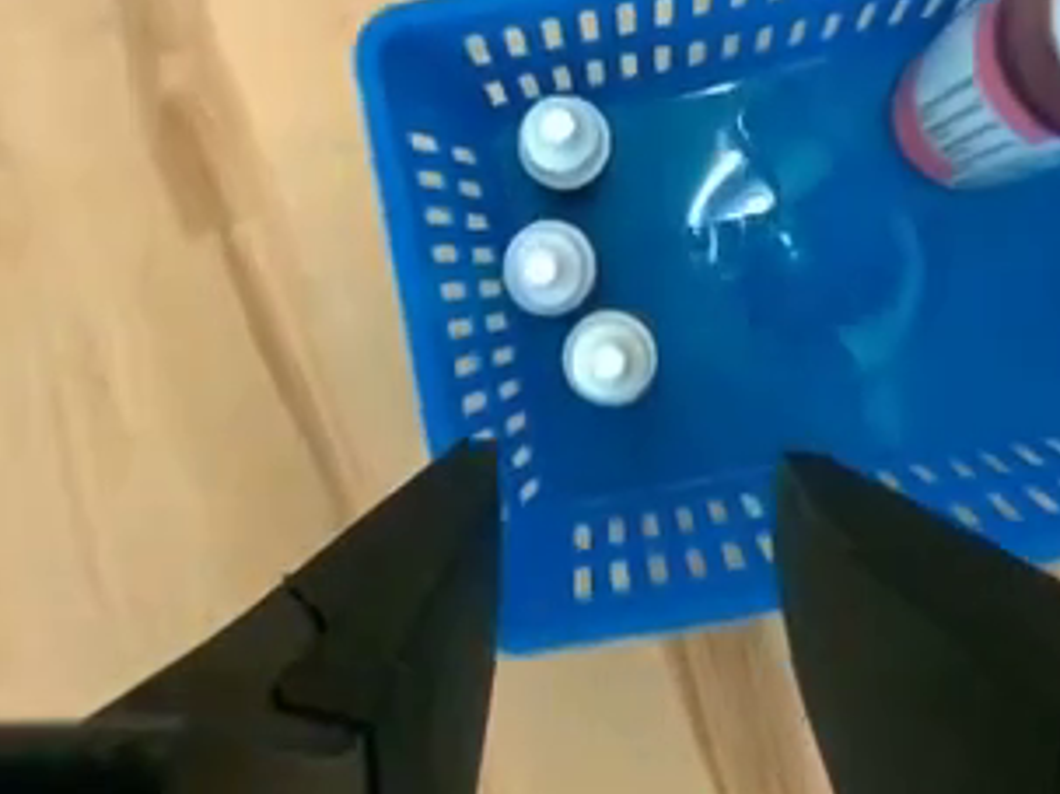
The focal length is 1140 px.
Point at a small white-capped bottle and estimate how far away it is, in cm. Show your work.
Pixel: (606, 348)
Opposite edges: (564, 356), (655, 356)
Span in the image = 655 - 564 = 91 px
True span ~ 1.7 cm
Distance from the camera = focal length * true span / span in the image = 1140 * 1.7 / 91 = 21.3 cm
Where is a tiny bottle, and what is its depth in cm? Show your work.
Pixel: (550, 253)
Opposite edges: (549, 222), (549, 316)
Span in the image = 316 - 222 = 94 px
True span ~ 1.7 cm
Distance from the camera = focal length * true span / span in the image = 1140 * 1.7 / 94 = 20.6 cm
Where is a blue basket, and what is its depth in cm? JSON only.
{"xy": [1051, 348], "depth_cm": 24.1}
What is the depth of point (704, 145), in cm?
24.7
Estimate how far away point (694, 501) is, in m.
0.24
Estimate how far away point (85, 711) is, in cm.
26.1
